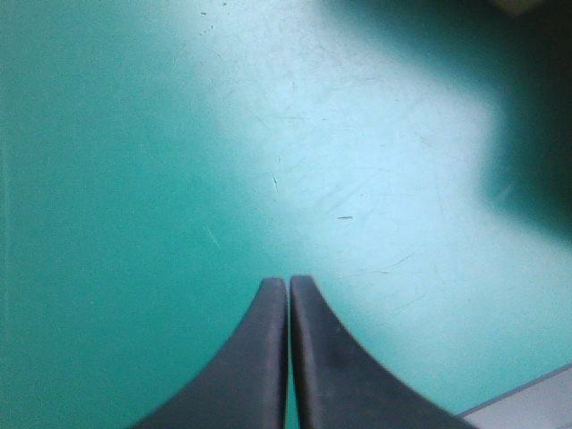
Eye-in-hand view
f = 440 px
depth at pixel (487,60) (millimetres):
285
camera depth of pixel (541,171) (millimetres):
268
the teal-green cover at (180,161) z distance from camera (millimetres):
293
